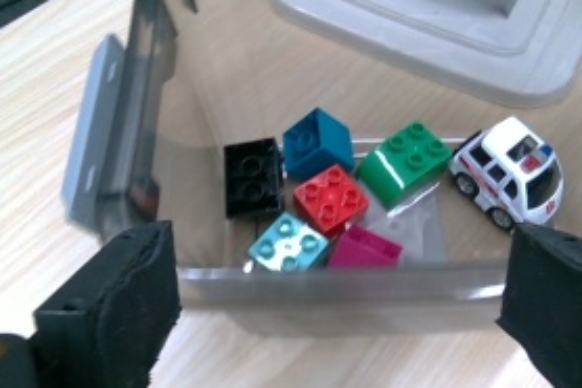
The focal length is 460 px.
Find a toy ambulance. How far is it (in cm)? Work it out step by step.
Position in the image: (503, 164)
Edge pixels: (471, 137), (553, 213)
Span in pixels = √((553 − 471)² + (213 − 137)²) = 112 px
Actual span ≈ 6.3 cm
Distance from the camera = focal length × actual span ÷ span in pixels = 460 × 6.3 ÷ 112 = 25.9 cm
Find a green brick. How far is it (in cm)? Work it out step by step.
Position in the image: (407, 162)
Edge pixels: (376, 193), (432, 137)
Span in pixels = √((432 − 376)² + (193 − 137)²) = 79 px
Actual span ≈ 4.8 cm
Distance from the camera = focal length × actual span ÷ span in pixels = 460 × 4.8 ÷ 79 = 27.9 cm
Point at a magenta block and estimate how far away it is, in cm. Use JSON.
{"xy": [365, 250], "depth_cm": 23.2}
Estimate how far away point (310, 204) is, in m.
0.259
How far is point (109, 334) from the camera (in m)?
0.069
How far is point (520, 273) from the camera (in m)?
0.092
